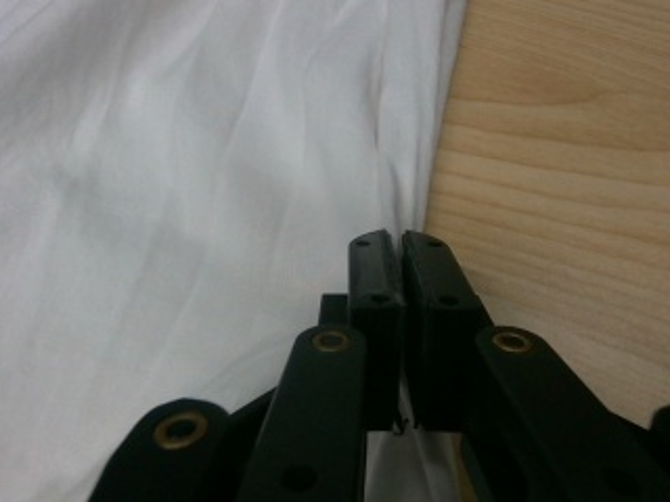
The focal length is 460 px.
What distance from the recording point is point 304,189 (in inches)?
5.71

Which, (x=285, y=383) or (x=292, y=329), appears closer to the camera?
(x=285, y=383)

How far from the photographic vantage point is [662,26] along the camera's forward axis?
155 mm

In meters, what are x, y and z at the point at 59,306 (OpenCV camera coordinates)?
(-0.082, 0.017, 0.137)

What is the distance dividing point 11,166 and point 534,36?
195 mm

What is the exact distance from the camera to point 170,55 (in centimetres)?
17.7

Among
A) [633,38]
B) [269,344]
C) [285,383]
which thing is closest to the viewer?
[285,383]

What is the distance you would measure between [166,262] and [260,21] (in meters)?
0.105

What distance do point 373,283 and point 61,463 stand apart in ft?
0.303

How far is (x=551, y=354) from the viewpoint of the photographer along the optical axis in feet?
0.220

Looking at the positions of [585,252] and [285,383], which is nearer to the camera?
[285,383]

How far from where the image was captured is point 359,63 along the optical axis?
0.164m

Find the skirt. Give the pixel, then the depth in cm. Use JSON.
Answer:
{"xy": [166, 210], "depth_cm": 15.0}

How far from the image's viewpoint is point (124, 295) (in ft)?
0.448

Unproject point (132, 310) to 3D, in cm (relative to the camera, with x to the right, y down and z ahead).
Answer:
(-5.9, 1.7, 13.4)

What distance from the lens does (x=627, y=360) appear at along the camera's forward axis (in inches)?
4.81

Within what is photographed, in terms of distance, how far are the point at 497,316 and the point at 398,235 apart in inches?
1.48

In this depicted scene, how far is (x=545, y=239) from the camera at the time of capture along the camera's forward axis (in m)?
0.136
